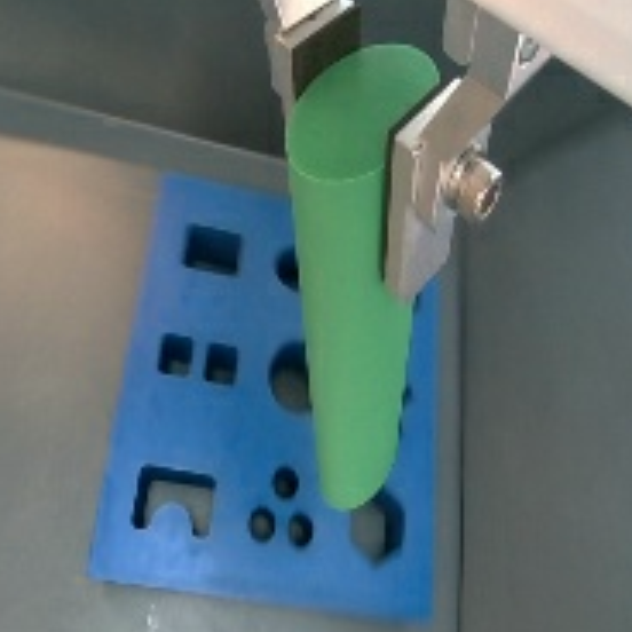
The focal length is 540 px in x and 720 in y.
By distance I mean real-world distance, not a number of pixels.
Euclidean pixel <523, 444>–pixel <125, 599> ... 31.1 cm
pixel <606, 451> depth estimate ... 37.3 cm
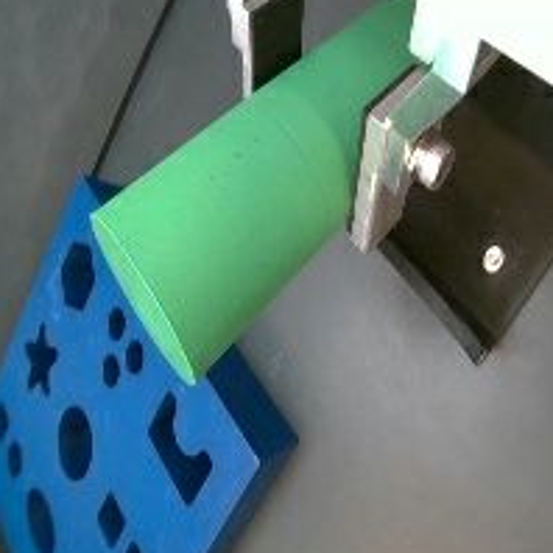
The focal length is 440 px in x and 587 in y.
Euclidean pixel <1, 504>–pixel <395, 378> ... 35.1 cm
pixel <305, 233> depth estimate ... 12.9 cm
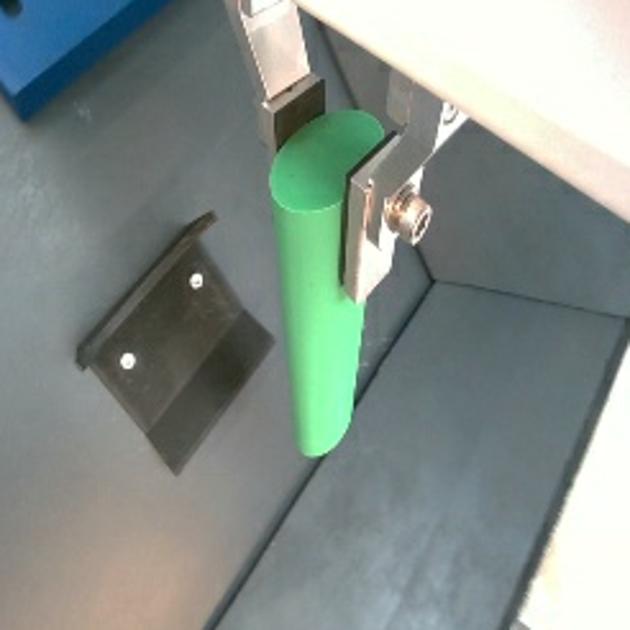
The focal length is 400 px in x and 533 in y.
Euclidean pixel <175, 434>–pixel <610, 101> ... 33.3 cm
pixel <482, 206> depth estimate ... 45.5 cm
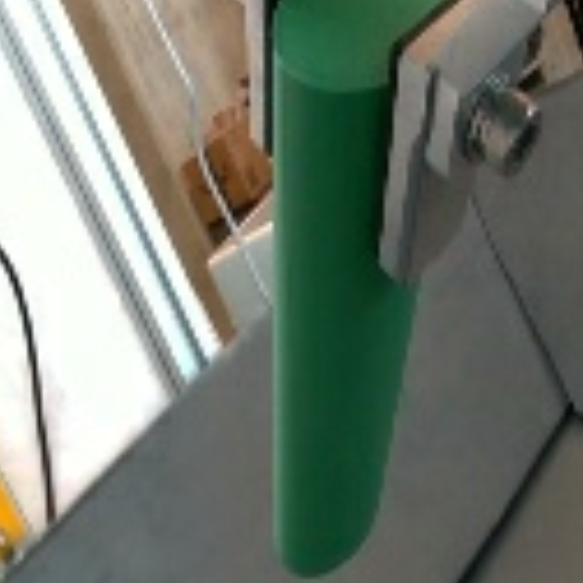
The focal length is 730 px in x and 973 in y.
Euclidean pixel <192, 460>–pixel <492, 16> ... 39.6 cm
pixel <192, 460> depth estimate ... 47.6 cm
